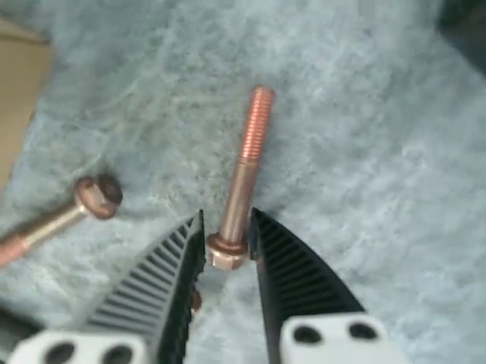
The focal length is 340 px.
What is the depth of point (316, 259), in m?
0.101
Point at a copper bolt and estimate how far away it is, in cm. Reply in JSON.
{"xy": [246, 158], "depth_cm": 13.0}
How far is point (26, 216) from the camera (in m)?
0.155
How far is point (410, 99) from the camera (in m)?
0.125
